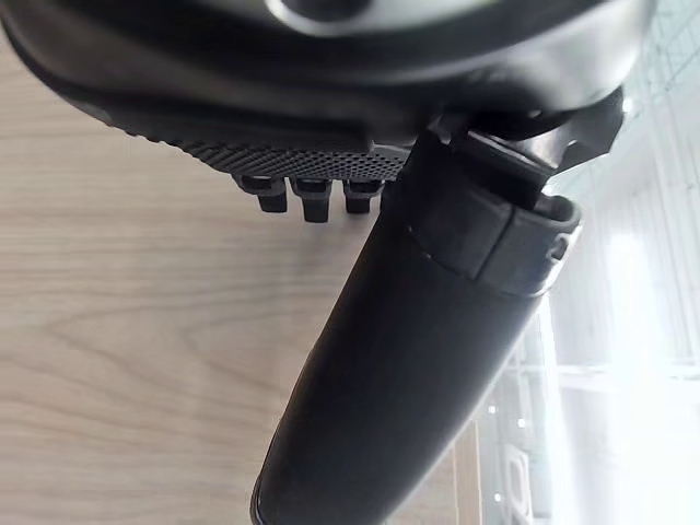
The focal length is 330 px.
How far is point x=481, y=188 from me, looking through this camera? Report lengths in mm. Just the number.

51

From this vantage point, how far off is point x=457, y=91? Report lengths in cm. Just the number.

4.4

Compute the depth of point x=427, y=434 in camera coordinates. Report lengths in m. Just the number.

0.062

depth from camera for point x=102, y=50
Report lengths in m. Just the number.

0.040

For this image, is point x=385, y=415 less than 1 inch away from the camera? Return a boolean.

False

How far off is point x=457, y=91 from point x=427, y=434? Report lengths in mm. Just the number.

58

